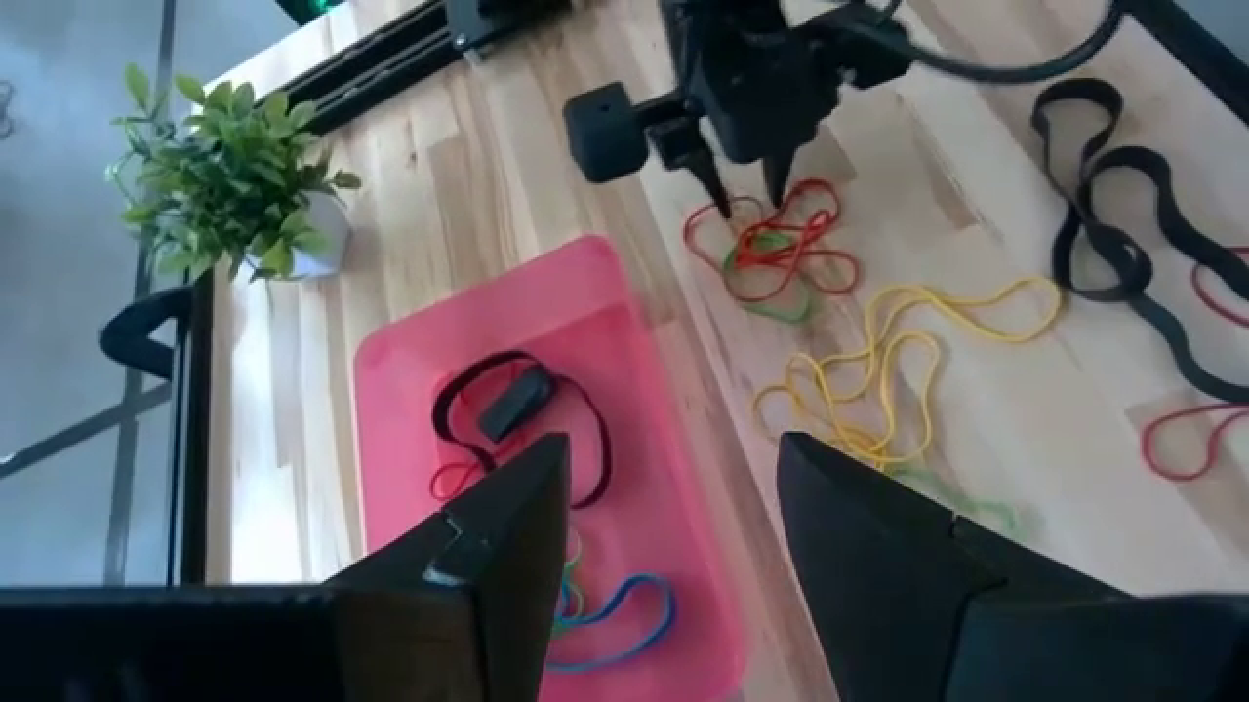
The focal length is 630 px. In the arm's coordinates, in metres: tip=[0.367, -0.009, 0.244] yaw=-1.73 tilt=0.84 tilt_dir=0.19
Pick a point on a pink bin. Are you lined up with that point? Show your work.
Pink bin: at (553, 311)
Where the gripper would land if lowered straight down: (827, 585)
Gap right in the image ≈ -0.157 m
Gap up in the image ≈ 0.181 m
Image right, in the arm's axes = (cos(yaw), sin(yaw)) = (cos(-1.73), sin(-1.73)) = (-0.159, -0.987)
Image up, in the arm's axes = (-sin(yaw), cos(yaw)) = (0.987, -0.159)
Move = gap right * image right + gap up * image up = -0.157 * (-0.159, -0.987) + 0.181 * (0.987, -0.159) = (0.204, 0.126) m
Goal = tip + move = (0.367, -0.009) + (0.204, 0.126) = (0.571, 0.117) m
Distance to move = sqrt(0.204^2 + 0.126^2) = 0.240 m
Lined up (within 0.02 m)? 0.240 >= 0.02, so no
